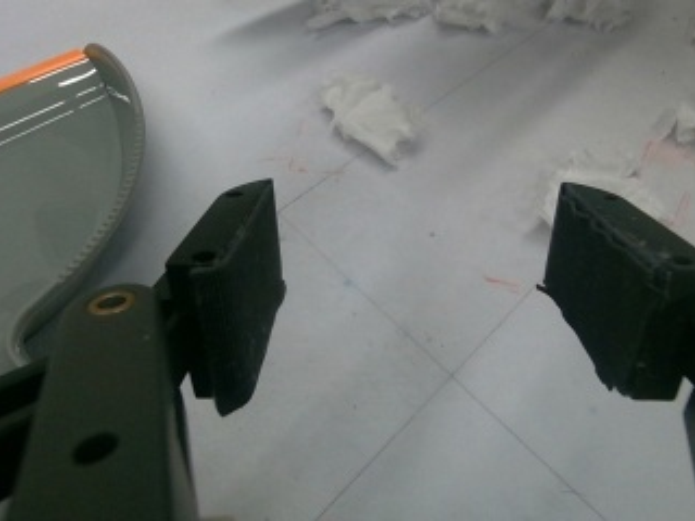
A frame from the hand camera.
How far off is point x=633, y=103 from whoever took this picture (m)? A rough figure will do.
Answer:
0.22 m from the camera.
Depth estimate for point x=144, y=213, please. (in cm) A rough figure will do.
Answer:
That's 19 cm.
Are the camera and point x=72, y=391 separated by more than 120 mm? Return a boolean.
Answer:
False
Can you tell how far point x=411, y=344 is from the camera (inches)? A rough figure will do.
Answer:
Around 6 in.
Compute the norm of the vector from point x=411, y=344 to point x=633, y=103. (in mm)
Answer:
About 172 mm apart.
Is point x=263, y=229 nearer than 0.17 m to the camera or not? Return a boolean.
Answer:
True
